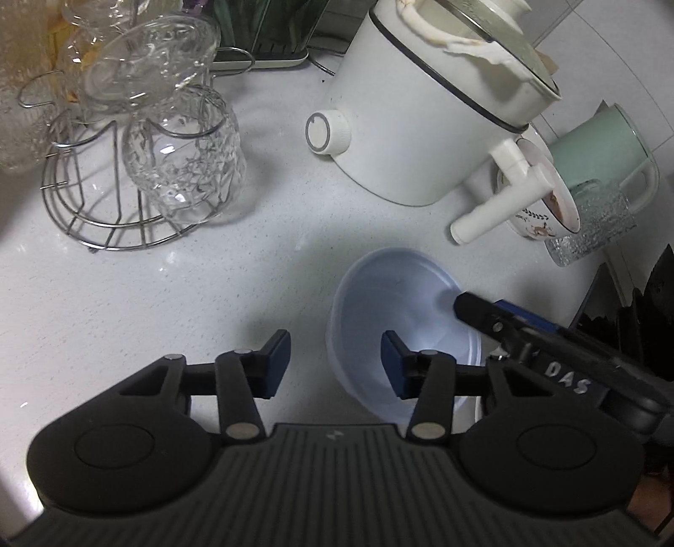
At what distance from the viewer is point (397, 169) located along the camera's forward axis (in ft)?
0.84

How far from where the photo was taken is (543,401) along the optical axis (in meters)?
0.06

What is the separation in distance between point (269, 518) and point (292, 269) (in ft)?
0.64

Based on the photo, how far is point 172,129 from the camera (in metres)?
0.13

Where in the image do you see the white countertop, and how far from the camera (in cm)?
(127, 295), 16.9 cm

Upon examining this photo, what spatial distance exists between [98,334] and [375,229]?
23.1 centimetres

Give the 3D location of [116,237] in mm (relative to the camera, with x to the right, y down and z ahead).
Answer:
(-150, -18, 178)

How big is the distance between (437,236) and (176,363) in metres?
0.27

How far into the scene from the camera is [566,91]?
1.843 ft

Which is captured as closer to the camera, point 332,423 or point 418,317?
point 332,423

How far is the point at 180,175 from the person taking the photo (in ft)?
0.47

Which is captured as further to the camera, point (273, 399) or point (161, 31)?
point (273, 399)

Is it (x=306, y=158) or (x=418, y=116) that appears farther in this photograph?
(x=306, y=158)

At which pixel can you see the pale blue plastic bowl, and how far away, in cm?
[396,312], 21.5 cm

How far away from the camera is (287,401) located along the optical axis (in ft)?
0.62

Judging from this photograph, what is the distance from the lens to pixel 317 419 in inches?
7.50

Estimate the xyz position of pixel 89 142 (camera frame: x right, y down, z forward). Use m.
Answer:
(-0.205, -0.102, 0.186)

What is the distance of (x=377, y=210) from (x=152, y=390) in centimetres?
24.4

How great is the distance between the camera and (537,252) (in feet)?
1.30
